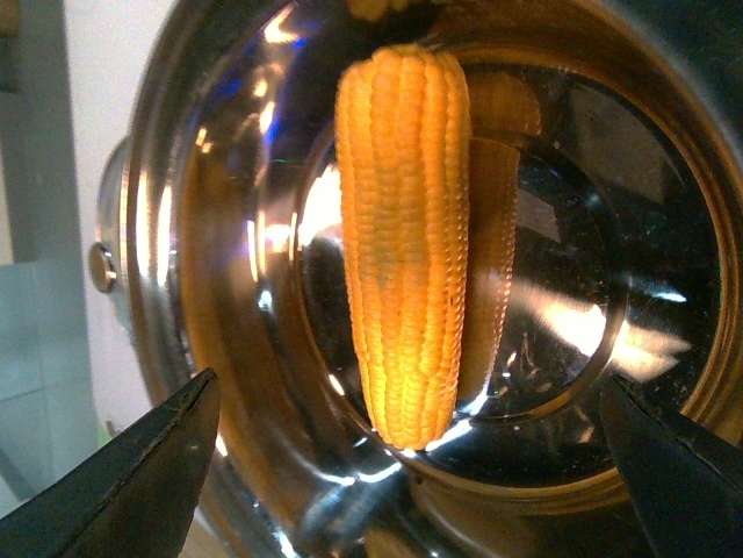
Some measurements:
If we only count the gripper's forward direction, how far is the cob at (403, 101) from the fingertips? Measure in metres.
0.070 m forward.
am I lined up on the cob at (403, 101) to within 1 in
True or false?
False
